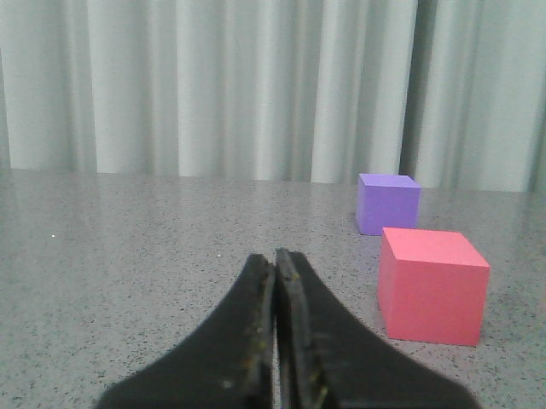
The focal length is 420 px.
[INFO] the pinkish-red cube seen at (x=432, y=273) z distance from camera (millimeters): 278
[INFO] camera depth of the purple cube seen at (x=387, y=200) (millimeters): 473
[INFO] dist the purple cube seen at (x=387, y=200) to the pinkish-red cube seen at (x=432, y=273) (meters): 0.200
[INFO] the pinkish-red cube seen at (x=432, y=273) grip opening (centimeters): 7.5
